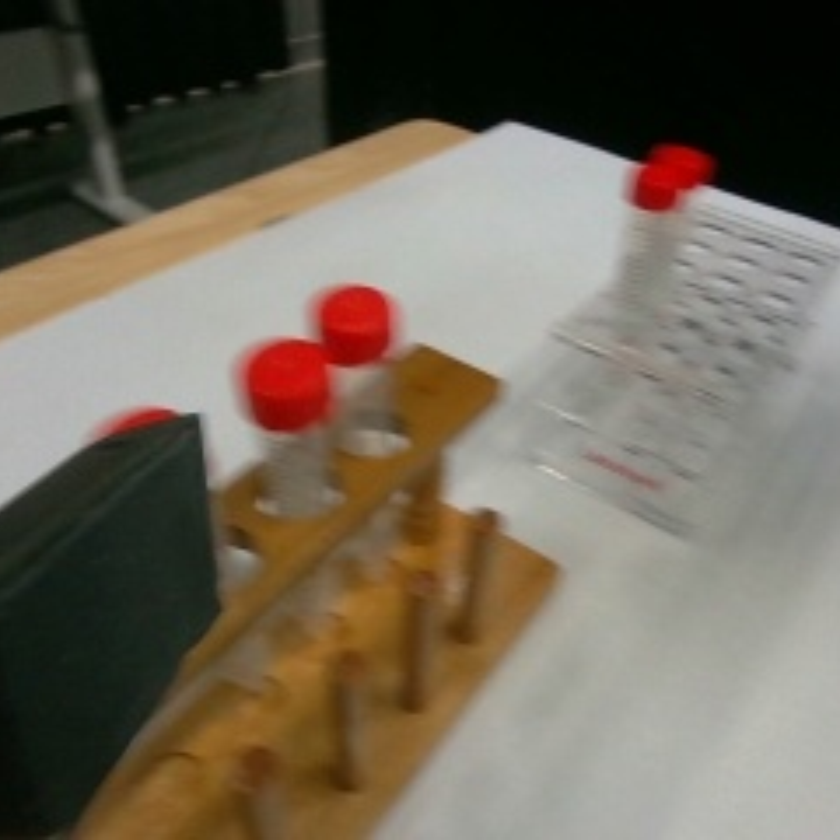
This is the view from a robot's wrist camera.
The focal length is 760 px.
the red cap at [355, 306] width across:
1.8 cm
the light wooden test-tube rack z-depth:
20.7 cm
